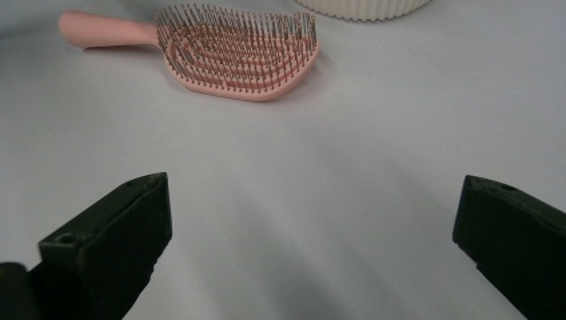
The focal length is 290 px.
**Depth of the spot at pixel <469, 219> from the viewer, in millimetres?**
84

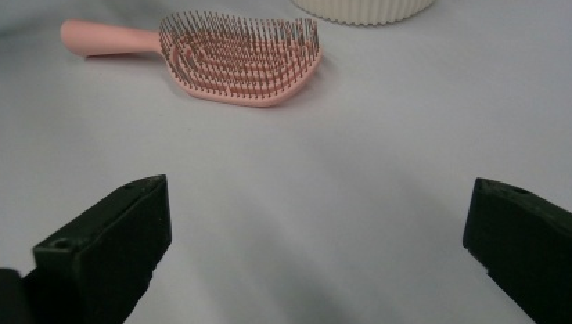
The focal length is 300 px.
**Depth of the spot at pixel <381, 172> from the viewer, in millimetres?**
171

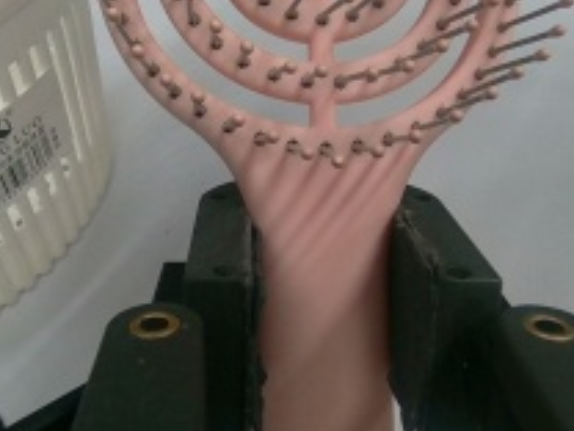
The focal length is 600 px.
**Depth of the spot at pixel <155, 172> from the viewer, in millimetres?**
251

